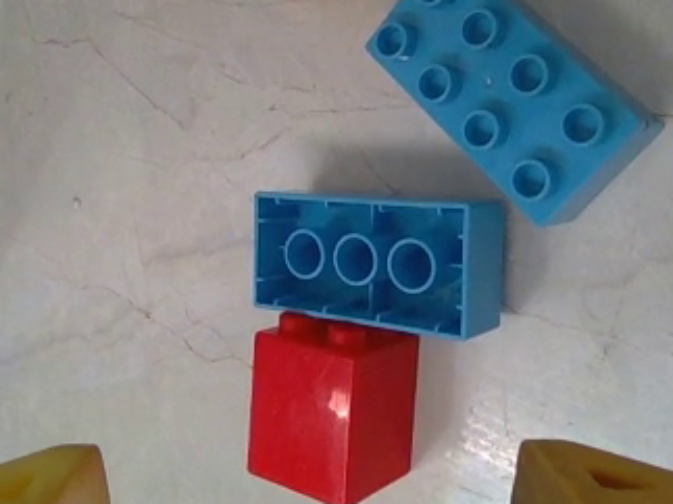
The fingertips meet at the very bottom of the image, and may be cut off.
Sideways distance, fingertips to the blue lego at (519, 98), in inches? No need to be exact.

Right by 2 in.

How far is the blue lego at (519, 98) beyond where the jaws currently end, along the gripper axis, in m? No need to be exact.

About 0.10 m.

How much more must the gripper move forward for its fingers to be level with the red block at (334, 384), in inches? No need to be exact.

About 3 in.

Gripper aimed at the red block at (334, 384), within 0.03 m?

No.

